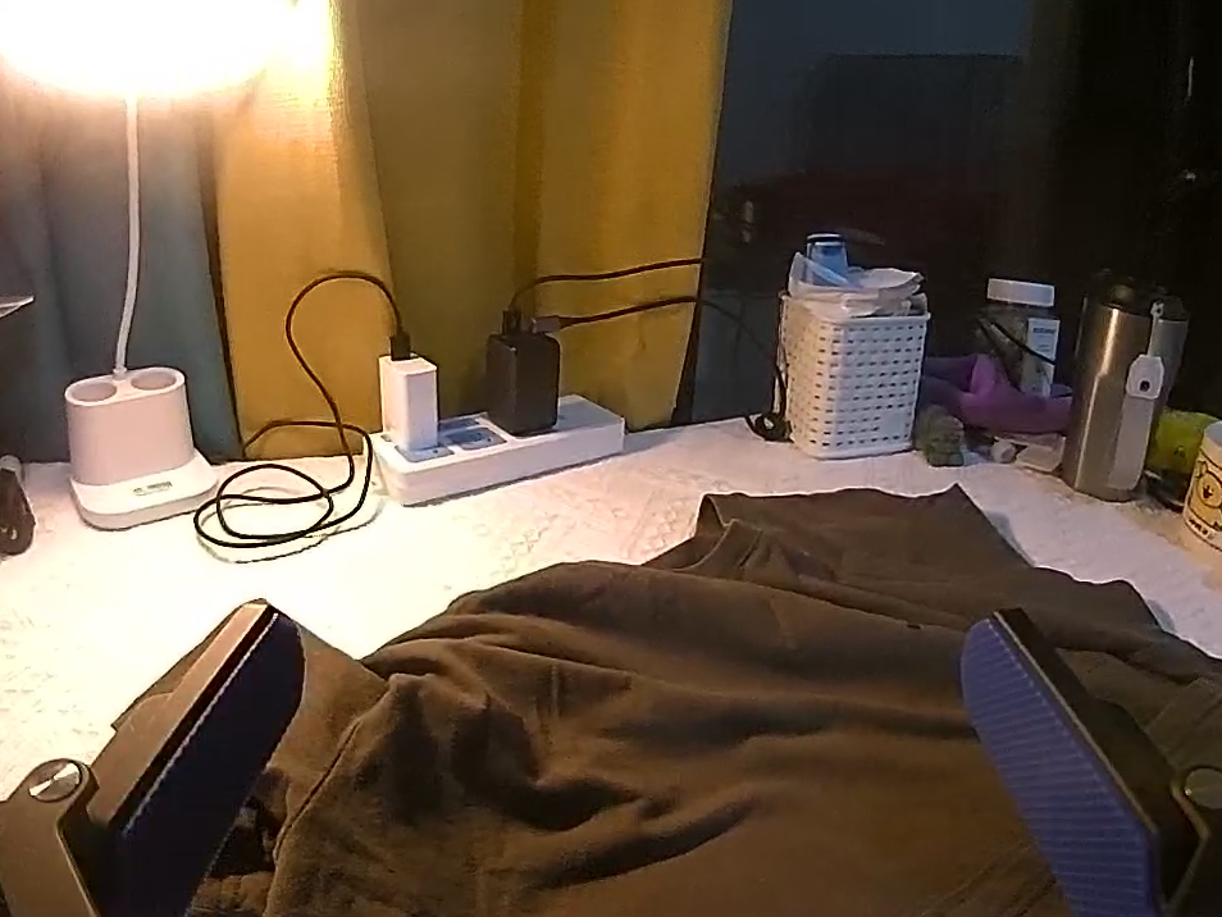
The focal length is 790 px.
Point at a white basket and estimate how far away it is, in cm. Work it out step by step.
Pixel: (849, 373)
Opposite edges: (784, 374), (918, 391)
Span in pixels = sqrt((918 - 784)**2 + (391 - 374)**2) = 135 px
Real span ~ 11.0 cm
Depth = focal length * real span / span in pixels = 790 * 11.0 / 135 = 64.4 cm
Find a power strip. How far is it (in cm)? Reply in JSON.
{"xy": [473, 454], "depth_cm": 52.9}
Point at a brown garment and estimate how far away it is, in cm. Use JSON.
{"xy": [687, 819], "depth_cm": 26.5}
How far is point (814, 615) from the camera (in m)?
0.36
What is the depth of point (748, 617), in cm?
36.1
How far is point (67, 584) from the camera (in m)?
0.35
